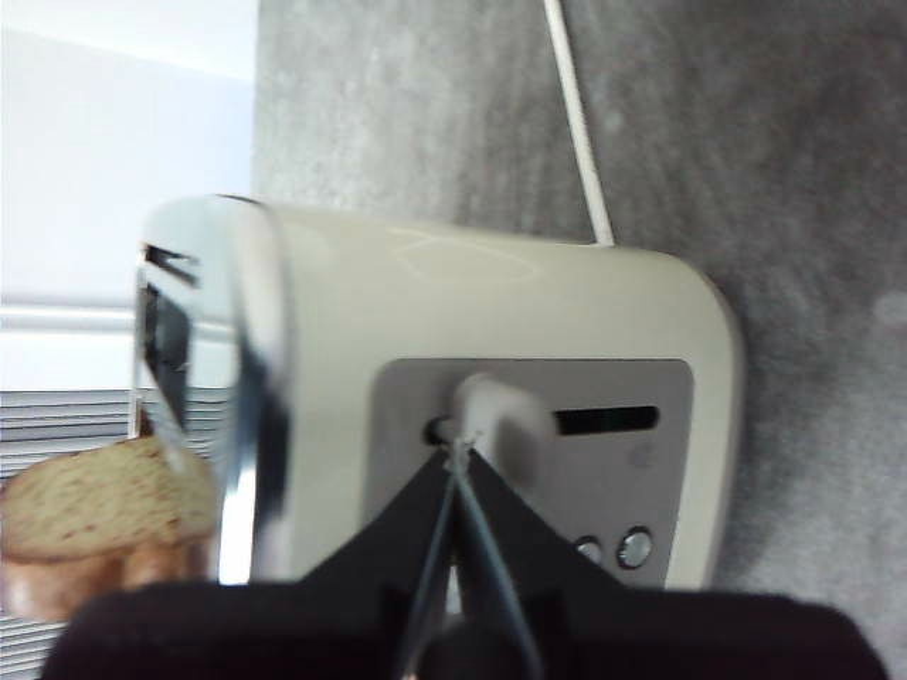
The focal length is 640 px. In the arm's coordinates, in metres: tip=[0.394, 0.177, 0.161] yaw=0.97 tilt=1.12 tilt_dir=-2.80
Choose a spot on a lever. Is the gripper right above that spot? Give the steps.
Lever: pixel (489, 408)
Spot straight below the gripper: (842, 466)
Offset right in the image ~ -0.012 m
Offset up in the image ~ 0.012 m
Image right, in the arm's axes = (cos(yaw), sin(yaw)) = (cos(0.97), sin(0.97)) = (0.565, 0.825)
Image up, in the arm's axes = (-sin(yaw), cos(yaw)) = (-0.825, 0.565)
Move = offset right * image right + offset up * image up = -0.012 * (0.565, 0.825) + 0.012 * (-0.825, 0.565) = (-0.017, -0.003) m
New position = tip + move = (0.394, 0.177) + (-0.017, -0.003) = (0.377, 0.174) m
Length of the move = sqrt((-0.017)**2 + (-0.003)**2) = 0.017 m
Lined up (within 0.02 m)? 0.017 < 0.02, so yes
